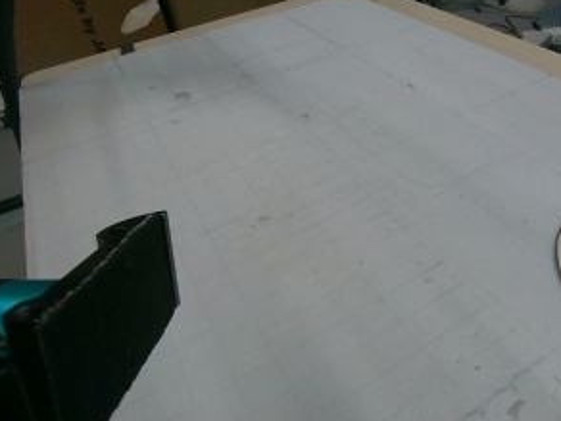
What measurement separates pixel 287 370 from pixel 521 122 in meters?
0.298

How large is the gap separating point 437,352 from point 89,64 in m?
0.640

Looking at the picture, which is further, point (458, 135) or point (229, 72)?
point (229, 72)

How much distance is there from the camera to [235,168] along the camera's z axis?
1.214 feet

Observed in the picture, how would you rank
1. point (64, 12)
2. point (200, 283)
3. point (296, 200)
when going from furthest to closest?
point (64, 12)
point (296, 200)
point (200, 283)

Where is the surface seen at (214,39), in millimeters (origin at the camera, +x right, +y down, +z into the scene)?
(-92, -242, 603)

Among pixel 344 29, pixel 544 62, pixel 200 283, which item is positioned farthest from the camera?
pixel 344 29

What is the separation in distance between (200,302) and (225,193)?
0.105 meters

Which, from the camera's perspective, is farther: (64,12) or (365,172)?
(64,12)

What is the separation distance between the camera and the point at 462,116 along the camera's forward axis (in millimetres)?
374

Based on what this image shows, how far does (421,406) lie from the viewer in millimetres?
199

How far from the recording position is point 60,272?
0.313m

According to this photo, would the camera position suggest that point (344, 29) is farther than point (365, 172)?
Yes

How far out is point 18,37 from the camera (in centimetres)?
169.3

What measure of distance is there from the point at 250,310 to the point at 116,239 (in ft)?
0.621

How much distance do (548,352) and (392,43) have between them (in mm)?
421

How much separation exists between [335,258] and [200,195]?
0.435ft

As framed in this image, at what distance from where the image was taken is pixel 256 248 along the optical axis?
0.972 feet

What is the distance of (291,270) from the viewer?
277mm

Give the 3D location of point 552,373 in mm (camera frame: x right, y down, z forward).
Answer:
(138, 84, 197)

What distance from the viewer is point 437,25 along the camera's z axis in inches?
22.09

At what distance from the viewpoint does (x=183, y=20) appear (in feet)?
5.909

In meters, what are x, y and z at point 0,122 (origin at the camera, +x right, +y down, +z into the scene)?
(-1.166, -0.373, 1.894)
